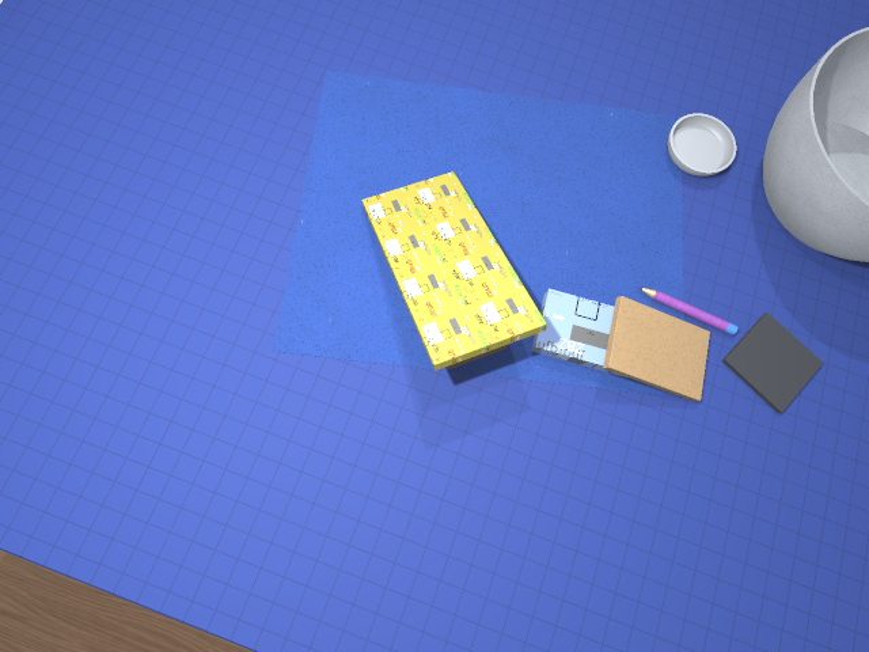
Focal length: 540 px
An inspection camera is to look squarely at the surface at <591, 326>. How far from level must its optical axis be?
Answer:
90°
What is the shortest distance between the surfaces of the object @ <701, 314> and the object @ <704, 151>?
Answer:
13.5 centimeters
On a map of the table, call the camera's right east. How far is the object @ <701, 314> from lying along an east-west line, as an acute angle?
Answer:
25°
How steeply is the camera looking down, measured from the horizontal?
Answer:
75°
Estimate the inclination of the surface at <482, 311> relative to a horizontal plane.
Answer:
20°
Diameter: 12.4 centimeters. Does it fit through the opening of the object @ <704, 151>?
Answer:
nope
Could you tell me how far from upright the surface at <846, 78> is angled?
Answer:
15°
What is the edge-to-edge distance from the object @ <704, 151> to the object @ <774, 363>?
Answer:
15.0 centimeters
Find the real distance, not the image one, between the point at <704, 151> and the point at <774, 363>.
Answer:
23.1 centimeters
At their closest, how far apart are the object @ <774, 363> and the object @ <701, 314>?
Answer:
0.9 centimeters
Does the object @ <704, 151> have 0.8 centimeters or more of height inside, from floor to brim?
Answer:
yep
